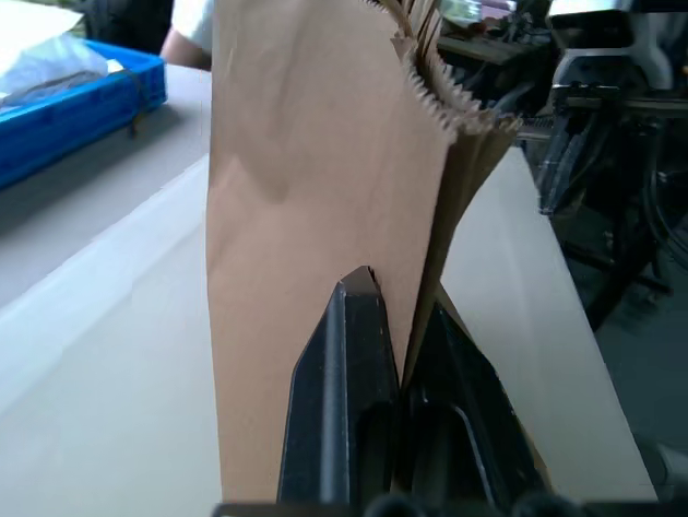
<question>Which lies at a shorter distance from the camera: pixel 50,312 or the paper wall located at 310,192?</question>
<answer>paper wall located at 310,192</answer>
<question>how far is the paper wall located at 310,192 from pixel 50,312 in real life
Use centimetres. Leave out the unit.</question>
<answer>21</answer>
<question>Depth reading at pixel 357,249? Use centimetres. Leave out the unit.</question>
<answer>10</answer>
<question>For this image, determine the depth of pixel 98,341. Use centimetres. Leave out the unit.</question>
<answer>24</answer>
<question>Determine the distance from pixel 28,347 to pixel 609,389. Use centimetres. Leave out the unit.</question>
<answer>34</answer>
